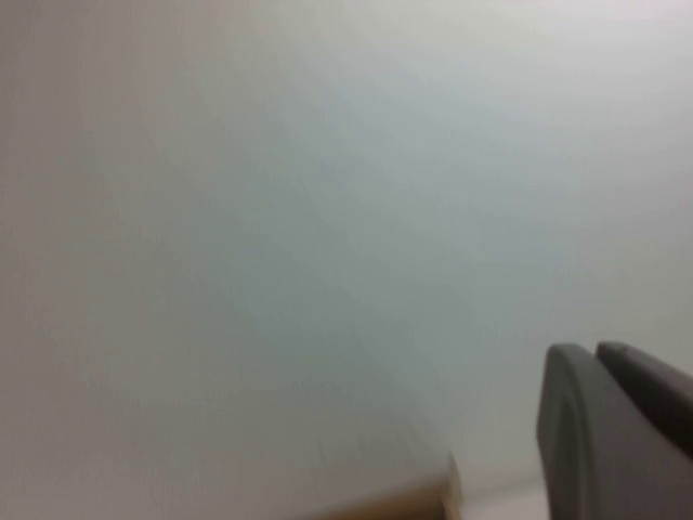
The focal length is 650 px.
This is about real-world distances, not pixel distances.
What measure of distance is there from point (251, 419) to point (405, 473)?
0.197 metres

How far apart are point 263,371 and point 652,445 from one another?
66.3 centimetres

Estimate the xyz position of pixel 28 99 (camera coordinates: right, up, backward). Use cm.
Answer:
(-29.8, 16.2, -63.4)

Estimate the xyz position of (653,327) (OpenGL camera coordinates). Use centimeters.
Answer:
(34.5, -6.6, -71.7)

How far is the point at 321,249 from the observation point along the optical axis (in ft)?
2.233

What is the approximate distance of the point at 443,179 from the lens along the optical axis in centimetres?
66.0

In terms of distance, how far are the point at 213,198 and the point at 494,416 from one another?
0.405 m

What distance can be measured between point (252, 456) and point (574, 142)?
1.638ft

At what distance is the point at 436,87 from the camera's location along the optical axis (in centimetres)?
63.4

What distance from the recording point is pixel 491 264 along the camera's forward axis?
2.257 ft

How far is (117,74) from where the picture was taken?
2.059 feet

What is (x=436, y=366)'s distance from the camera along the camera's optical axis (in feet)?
2.403

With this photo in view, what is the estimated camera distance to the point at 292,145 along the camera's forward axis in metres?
0.648

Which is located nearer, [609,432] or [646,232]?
[609,432]

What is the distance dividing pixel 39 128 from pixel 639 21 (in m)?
0.584

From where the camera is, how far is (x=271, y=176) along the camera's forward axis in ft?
2.153

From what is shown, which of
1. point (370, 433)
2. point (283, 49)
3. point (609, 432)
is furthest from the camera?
point (370, 433)

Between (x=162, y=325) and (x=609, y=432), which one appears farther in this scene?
(x=162, y=325)

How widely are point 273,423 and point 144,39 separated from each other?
43.3 cm

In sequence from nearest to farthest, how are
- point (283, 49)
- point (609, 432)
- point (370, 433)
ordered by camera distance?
1. point (609, 432)
2. point (283, 49)
3. point (370, 433)

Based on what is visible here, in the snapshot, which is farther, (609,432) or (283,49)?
(283,49)

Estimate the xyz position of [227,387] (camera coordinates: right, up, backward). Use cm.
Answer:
(-12.3, -13.5, -73.5)

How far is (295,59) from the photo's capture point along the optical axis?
0.625 m
